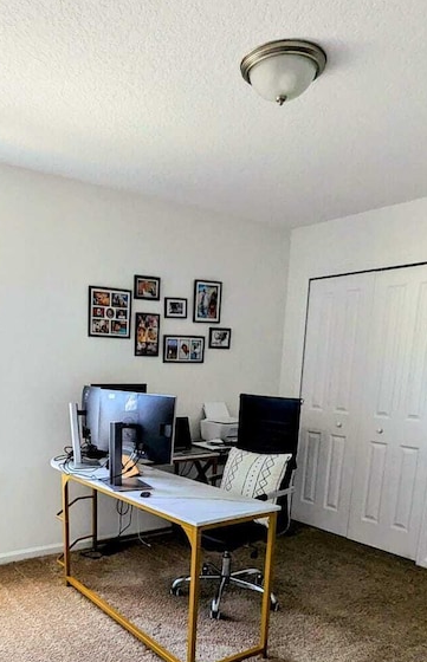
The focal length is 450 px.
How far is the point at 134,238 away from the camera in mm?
3311

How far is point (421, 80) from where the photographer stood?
79.3 inches

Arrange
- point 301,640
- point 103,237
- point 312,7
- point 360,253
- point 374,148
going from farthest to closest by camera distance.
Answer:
point 360,253 > point 103,237 > point 374,148 > point 301,640 > point 312,7

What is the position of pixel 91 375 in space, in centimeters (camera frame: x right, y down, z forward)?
(-89, 34, 309)

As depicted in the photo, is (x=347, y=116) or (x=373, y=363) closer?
(x=347, y=116)

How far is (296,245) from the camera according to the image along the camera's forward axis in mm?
4216

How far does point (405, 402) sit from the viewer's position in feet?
11.1

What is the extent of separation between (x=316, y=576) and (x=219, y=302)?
216 cm

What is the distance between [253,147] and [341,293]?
5.43 ft

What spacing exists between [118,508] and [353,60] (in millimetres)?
2926

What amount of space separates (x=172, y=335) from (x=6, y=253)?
1.34 meters

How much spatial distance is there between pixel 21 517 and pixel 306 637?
1895 mm

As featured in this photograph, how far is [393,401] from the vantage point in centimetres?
345

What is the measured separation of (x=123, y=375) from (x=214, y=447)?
0.88m

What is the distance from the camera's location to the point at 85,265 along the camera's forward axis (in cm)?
308

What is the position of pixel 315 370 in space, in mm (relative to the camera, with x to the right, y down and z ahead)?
(845, 380, 3969)

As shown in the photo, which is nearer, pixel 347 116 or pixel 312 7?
pixel 312 7

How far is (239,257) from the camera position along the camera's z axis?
3.91 metres

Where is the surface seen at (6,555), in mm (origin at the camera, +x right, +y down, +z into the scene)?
(-1393, 1511, 2657)

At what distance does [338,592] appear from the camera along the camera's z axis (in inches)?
104

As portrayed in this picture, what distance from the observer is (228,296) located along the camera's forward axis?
384 cm

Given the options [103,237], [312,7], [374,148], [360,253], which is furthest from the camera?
[360,253]

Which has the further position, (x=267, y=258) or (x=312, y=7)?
(x=267, y=258)
